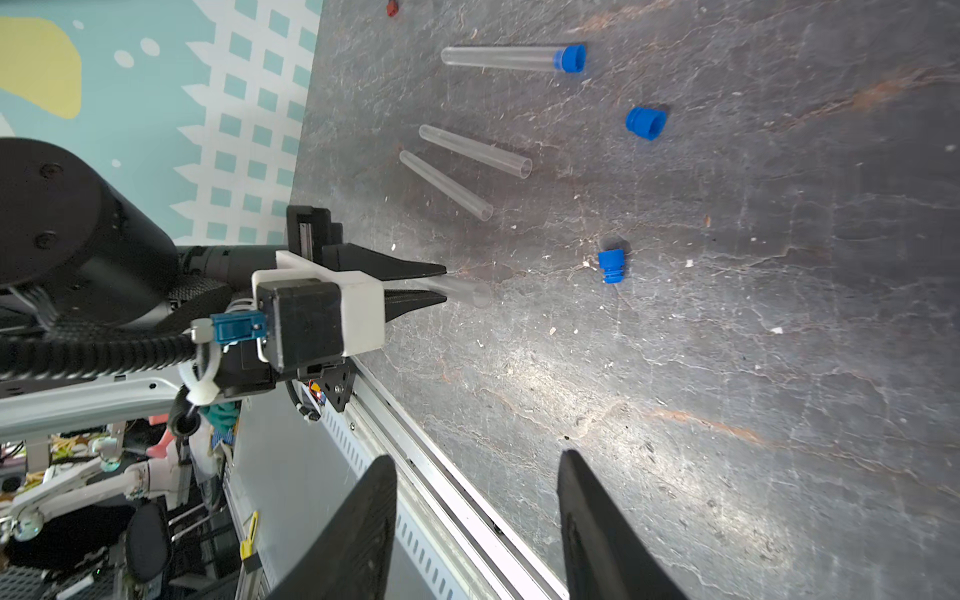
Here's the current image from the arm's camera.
Let me know the depth of the test tube near (511, 163).
A) 0.281 m
B) 0.061 m
C) 0.131 m
Answer: A)
Approach-axis distance from fingertips to the blue stopper near (645, 119), please.
A) 1.129 m
B) 0.170 m
C) 0.319 m
D) 0.600 m
Answer: B)
do i go right to grab the blue stopper near (645, 119)?
A) No
B) Yes
Answer: B)
lateral delta fingertips to the test tube near (511, 163)
A) right 0.031 m
B) left 0.031 m
Answer: A)
